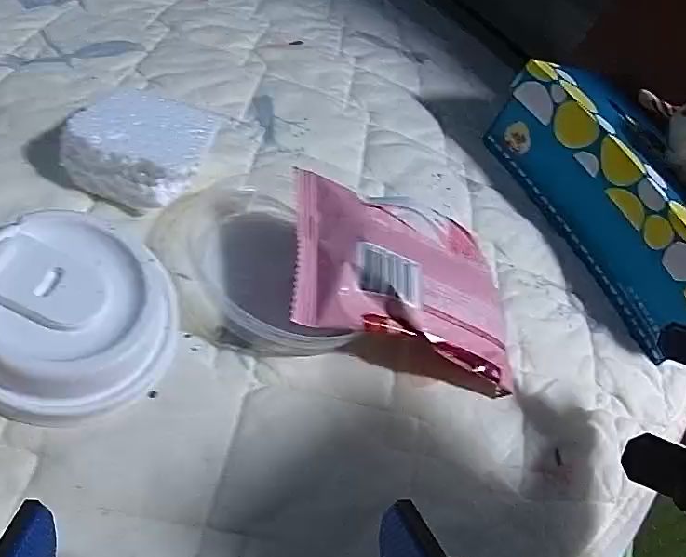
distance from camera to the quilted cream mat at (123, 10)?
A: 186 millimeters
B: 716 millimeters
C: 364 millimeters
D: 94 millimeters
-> C: 364 millimeters
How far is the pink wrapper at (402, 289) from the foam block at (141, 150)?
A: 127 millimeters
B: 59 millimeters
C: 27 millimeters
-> A: 127 millimeters
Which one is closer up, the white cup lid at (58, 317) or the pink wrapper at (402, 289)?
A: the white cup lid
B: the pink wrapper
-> A: the white cup lid
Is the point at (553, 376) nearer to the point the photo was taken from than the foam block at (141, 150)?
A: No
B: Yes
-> A: No
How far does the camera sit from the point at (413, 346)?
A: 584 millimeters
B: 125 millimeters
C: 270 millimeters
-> C: 270 millimeters
